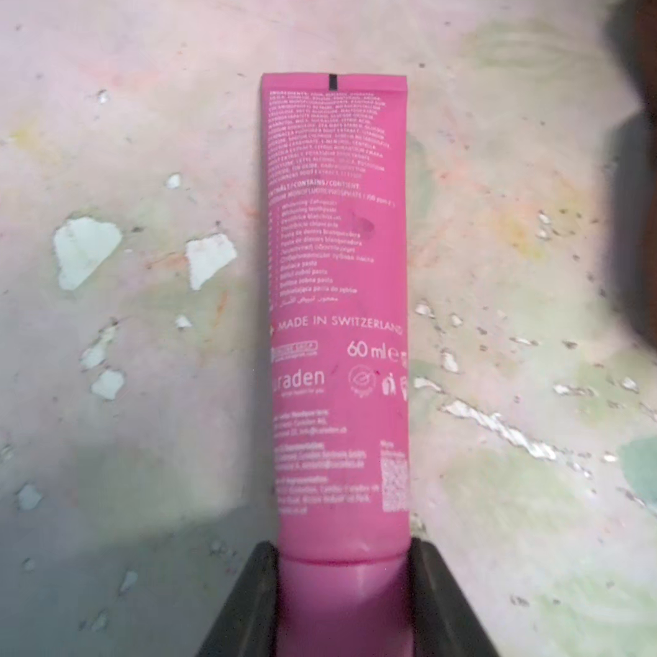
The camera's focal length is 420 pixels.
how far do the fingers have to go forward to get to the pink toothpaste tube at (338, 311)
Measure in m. Close to 0.023m.
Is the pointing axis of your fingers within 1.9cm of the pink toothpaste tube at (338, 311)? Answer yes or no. No
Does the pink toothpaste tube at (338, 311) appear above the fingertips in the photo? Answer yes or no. Yes.
